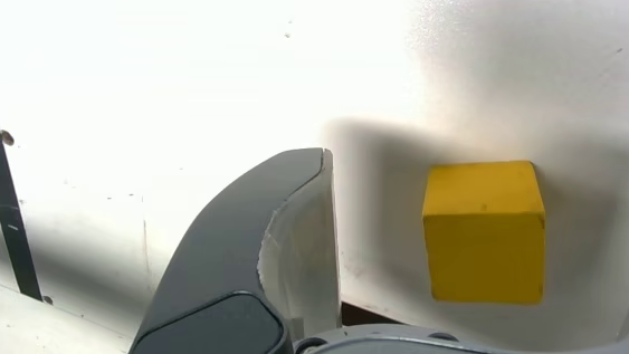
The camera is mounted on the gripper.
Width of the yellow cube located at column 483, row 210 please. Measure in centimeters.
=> ~3.9 cm
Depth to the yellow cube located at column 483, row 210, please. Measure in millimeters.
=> ~150 mm
